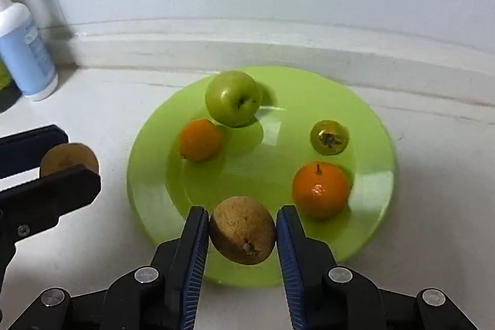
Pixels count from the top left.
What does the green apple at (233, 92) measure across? 4.8 cm.
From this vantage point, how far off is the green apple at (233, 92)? 26.9 cm.
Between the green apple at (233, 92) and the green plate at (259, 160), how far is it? 6.2 cm.
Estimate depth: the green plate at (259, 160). 27.0 cm.
